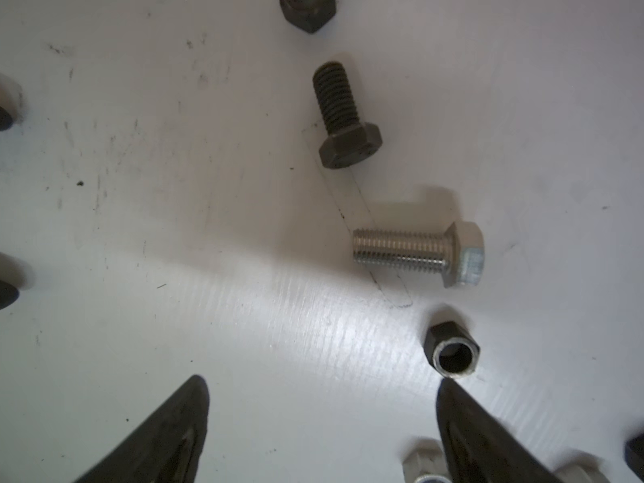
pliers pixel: can't see any pliers
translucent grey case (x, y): no translucent grey case visible
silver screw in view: YES
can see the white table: YES
